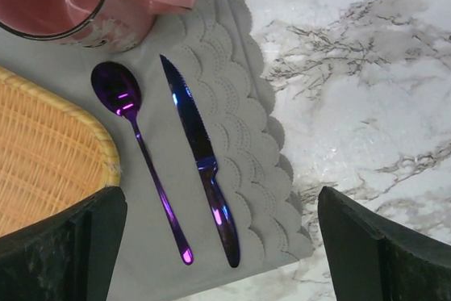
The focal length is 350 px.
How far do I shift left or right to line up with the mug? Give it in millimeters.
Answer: 123 millimetres left
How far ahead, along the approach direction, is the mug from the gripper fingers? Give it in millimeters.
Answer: Approx. 211 millimetres
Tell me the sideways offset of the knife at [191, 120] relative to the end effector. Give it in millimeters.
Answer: 33 millimetres left
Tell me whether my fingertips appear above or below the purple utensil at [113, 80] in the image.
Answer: Below
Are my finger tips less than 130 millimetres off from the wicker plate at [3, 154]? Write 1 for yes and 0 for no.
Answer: 0
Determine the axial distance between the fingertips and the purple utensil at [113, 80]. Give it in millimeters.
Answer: Approx. 156 millimetres
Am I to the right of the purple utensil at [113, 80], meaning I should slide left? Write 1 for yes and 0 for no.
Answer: 1
